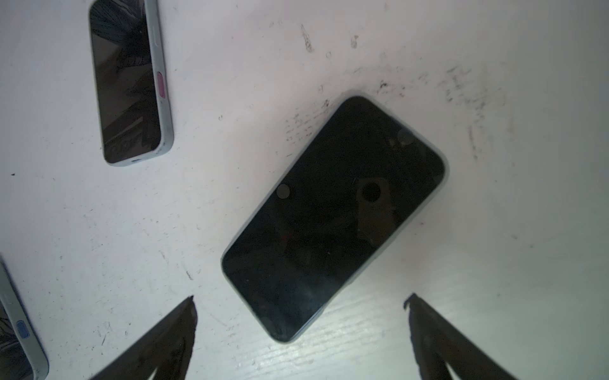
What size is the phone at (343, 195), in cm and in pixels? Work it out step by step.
True size: about 14.8 cm
Edge pixels: (246, 303), (407, 127)
Size in pixels = sqrt((407 - 246)^2 + (303 - 127)^2) = 239 px
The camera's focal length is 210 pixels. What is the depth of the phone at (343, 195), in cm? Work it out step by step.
Depth = focal length * true size / size in pixels = 210 * 14.8 / 239 = 13.0 cm
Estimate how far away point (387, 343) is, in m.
0.131
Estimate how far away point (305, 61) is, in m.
0.149
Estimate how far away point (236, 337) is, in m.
0.162
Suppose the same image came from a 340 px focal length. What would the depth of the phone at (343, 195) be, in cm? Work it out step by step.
Depth = focal length * true size / size in pixels = 340 * 14.8 / 239 = 21.1 cm
